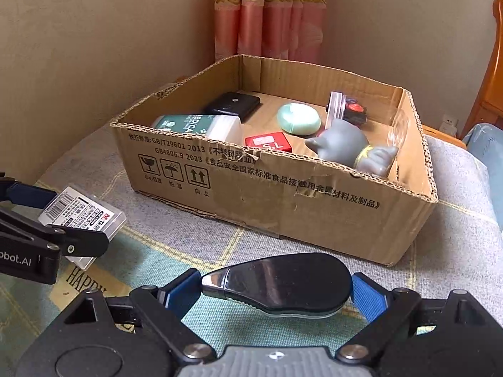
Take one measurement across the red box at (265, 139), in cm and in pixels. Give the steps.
Physical span ≈ 3.8 cm
Opposite edges: (247, 137), (289, 142)
Apparent span = √((289 - 247)² + (142 - 137)²) = 42 px
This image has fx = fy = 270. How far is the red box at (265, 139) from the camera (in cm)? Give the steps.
Depth = focal length · physical span / apparent span = 270 · 3.8 / 42 = 24.4 cm
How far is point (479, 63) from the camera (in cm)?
76.8
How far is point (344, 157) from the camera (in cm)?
21.3
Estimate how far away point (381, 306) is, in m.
0.100
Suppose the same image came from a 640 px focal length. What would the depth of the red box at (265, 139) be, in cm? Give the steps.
Depth = focal length · physical span / apparent span = 640 · 3.8 / 42 = 57.9 cm
